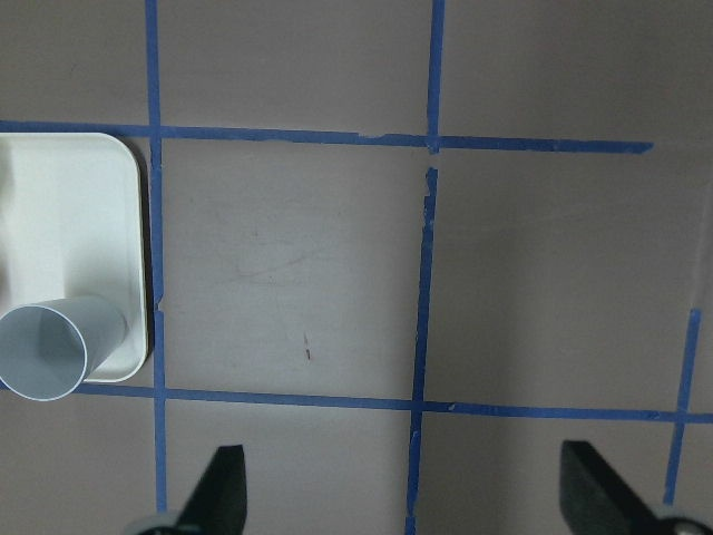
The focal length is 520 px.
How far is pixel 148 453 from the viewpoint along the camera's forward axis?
496 mm

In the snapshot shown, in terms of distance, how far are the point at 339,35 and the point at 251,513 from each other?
44.8cm

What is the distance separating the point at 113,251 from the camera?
18.19 inches

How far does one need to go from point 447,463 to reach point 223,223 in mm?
304

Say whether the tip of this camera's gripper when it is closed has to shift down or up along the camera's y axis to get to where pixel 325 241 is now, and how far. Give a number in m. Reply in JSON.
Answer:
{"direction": "up", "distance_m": 0.083}

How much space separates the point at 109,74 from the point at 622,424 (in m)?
0.552

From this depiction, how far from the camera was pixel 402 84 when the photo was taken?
434 mm

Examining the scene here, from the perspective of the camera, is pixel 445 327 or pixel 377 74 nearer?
pixel 377 74

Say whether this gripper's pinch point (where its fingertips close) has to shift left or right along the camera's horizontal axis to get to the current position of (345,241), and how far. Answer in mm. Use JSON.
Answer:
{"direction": "left", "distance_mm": 25}

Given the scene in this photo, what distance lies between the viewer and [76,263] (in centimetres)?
46.5

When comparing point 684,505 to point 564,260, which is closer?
point 564,260

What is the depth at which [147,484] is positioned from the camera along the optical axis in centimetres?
50.2

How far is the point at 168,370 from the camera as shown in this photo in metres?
0.482

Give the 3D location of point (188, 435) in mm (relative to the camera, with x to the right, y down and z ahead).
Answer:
(-163, 158, 492)

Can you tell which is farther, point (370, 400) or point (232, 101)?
point (370, 400)

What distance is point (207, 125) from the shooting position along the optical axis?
44.5cm

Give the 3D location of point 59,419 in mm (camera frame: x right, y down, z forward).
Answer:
(-287, 144, 493)

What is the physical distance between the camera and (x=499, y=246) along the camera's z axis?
17.87 inches

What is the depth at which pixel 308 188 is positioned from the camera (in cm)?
45.1

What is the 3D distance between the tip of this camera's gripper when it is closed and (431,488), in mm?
370

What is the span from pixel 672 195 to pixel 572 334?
5.76 inches

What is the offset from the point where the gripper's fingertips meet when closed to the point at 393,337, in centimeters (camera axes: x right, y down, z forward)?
(1.9, 0.4, 31.0)

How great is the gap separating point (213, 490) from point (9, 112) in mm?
466

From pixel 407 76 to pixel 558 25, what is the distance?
130 millimetres

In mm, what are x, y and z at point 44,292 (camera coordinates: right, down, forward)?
(-288, 21, 470)
